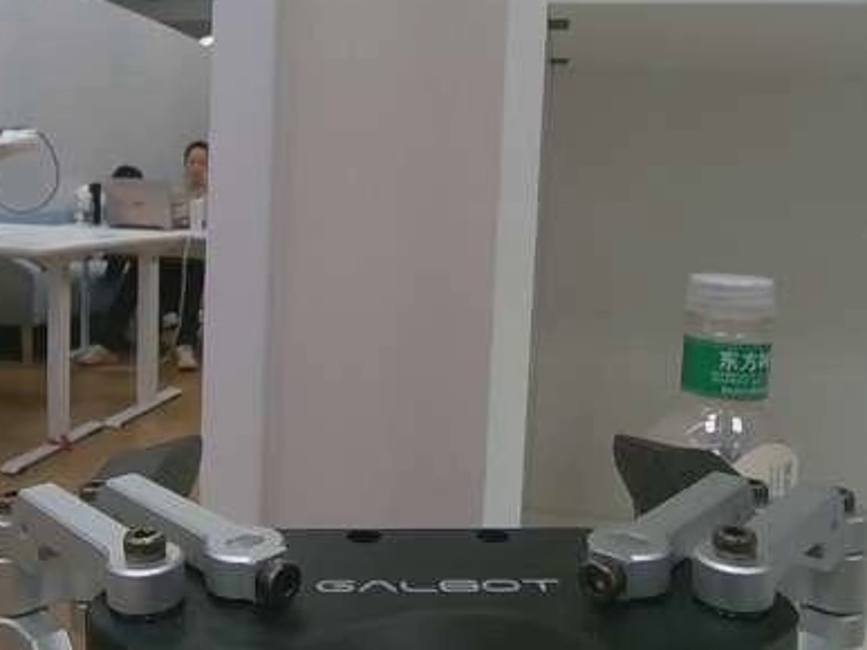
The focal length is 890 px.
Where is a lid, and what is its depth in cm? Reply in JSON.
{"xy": [715, 294], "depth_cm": 41.8}
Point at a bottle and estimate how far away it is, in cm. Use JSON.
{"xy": [722, 415], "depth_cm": 41.7}
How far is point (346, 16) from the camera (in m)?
0.68
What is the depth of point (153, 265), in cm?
356.0
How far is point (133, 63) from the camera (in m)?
6.06
